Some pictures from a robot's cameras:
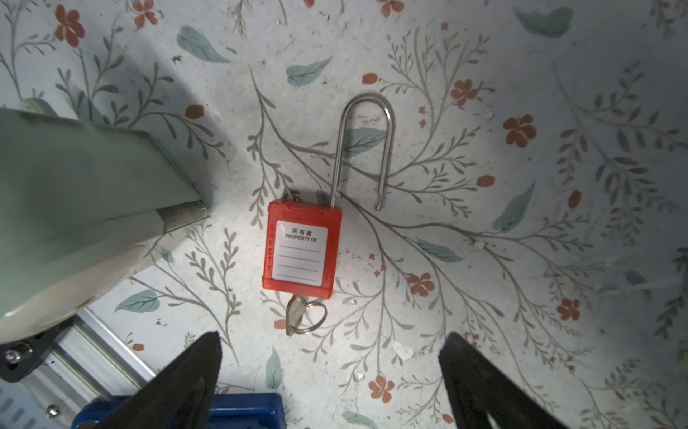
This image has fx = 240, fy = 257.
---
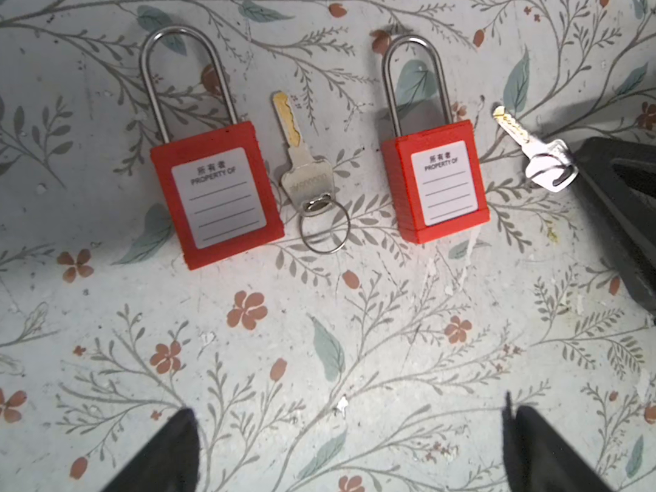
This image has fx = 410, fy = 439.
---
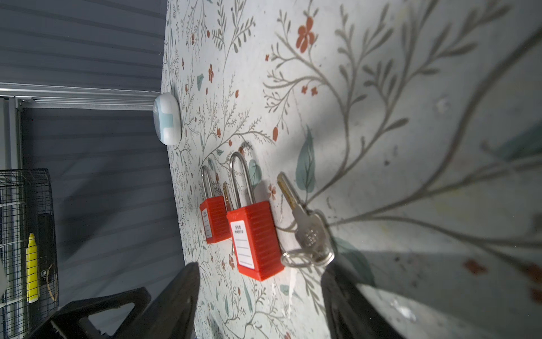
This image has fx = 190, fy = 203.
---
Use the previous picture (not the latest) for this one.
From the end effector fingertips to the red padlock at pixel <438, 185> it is 0.110 m.
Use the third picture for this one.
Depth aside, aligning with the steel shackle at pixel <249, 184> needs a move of 0.008 m left and 0.004 m up.
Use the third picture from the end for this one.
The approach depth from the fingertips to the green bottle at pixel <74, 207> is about 0.012 m.
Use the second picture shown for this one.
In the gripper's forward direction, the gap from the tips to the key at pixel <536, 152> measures 0.142 m.
